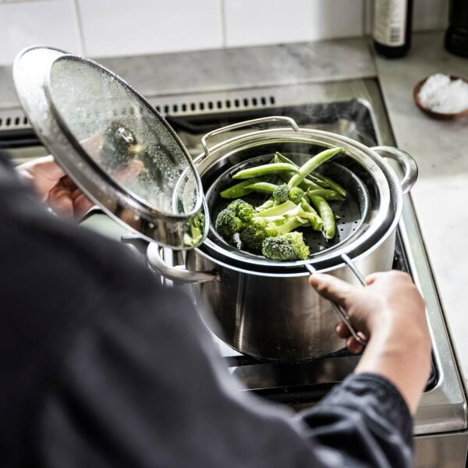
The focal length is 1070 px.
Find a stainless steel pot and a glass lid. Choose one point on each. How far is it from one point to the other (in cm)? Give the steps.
Stainless steel pot: at (285, 288), depth ~ 106.3 cm
Glass lid: at (115, 146), depth ~ 103.0 cm
Difference across the image ~ 21.6 cm
Depth difference = 106.3 - 103.0 = 3.3 cm
Straight-line distance = sqrt(difference across the image**2 + depth difference**2) = sqrt(21.6**2 + 3.3**2) = 21.9 cm
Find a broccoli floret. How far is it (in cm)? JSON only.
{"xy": [285, 247], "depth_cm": 109.1}
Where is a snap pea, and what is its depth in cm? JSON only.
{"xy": [314, 178], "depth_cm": 122.5}
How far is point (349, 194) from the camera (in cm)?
121.3
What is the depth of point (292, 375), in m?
1.158
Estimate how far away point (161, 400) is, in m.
0.731
